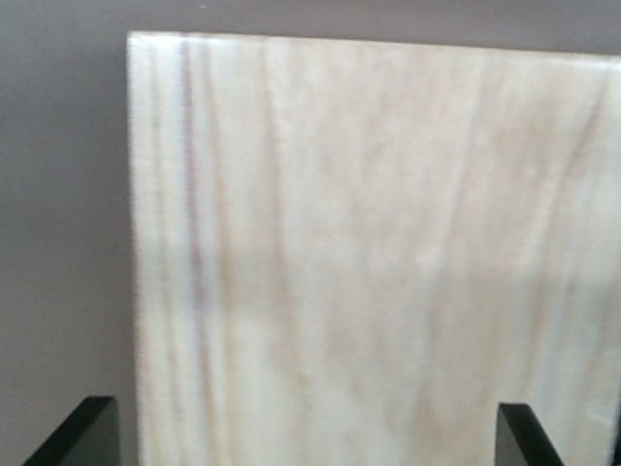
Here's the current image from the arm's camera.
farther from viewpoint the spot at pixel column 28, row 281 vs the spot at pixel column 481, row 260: The spot at pixel column 28, row 281
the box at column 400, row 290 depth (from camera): 32.7 centimetres
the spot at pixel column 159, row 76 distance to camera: 30.9 centimetres
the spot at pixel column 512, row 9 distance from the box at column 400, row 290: 27.2 centimetres
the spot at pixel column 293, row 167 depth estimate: 31.4 centimetres
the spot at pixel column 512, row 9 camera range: 47.4 centimetres
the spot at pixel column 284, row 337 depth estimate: 34.3 centimetres
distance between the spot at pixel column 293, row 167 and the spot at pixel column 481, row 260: 10.4 centimetres
